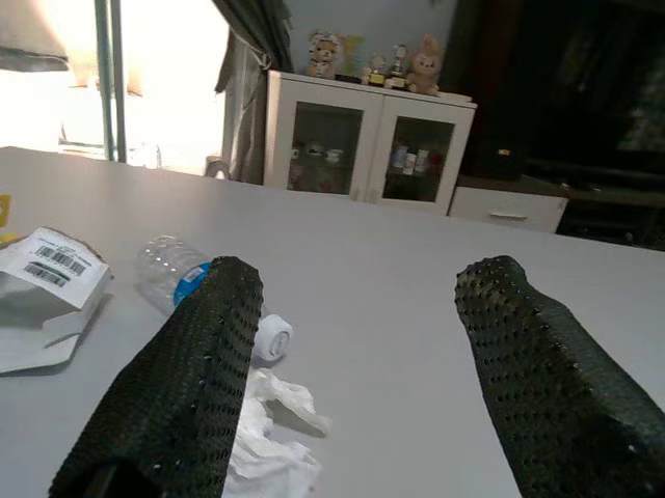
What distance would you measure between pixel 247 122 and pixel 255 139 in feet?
0.19

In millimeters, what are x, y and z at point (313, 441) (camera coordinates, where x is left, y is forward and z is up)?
(9, 226, -106)

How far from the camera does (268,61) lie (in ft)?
4.42

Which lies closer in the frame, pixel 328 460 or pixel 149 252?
pixel 328 460

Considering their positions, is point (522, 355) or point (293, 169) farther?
point (293, 169)

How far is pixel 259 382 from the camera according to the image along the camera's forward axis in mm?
239

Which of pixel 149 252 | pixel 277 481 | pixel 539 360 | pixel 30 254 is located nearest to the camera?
pixel 539 360

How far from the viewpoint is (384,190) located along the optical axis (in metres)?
1.42

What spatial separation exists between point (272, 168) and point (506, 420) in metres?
1.24

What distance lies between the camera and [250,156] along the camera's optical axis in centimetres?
142.5

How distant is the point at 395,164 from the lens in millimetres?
1382

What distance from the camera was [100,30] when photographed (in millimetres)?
1232

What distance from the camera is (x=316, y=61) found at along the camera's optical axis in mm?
1343

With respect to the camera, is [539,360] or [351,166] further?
[351,166]

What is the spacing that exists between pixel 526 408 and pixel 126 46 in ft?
5.15

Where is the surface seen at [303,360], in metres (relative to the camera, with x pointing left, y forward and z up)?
(0.018, 0.291, -0.080)

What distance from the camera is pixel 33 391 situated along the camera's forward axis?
230mm

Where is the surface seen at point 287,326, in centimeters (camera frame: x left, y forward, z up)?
(2.9, 28.5, -5.5)

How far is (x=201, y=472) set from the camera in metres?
0.06

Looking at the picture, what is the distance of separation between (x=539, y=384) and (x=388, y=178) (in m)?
1.36

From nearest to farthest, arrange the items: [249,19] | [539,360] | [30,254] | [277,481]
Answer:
[539,360] → [277,481] → [30,254] → [249,19]

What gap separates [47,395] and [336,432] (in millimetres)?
160

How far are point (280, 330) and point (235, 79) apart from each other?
1.31 m
